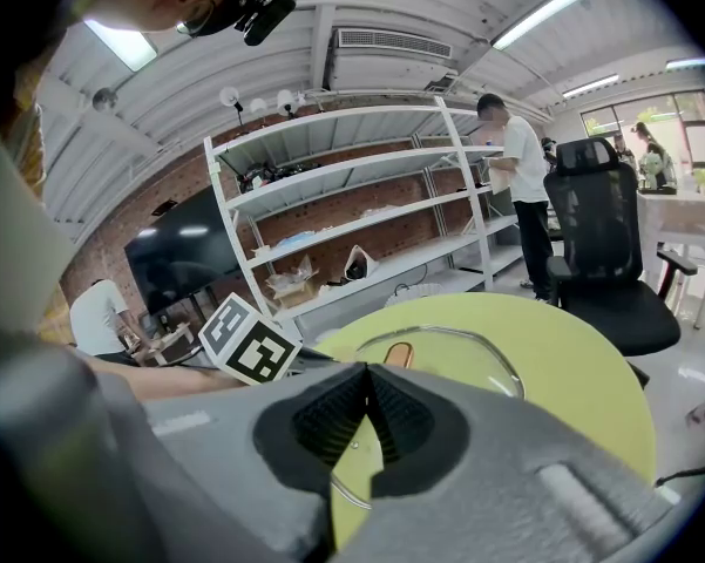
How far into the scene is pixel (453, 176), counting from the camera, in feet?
I'd say 6.4 ft.
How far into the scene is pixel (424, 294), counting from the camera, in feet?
Roughly 4.4 ft.
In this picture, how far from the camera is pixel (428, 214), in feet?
Maybe 6.5 ft.
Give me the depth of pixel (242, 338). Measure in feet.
About 0.5 ft from the camera.
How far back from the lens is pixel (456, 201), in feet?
Estimated at 6.6 ft.
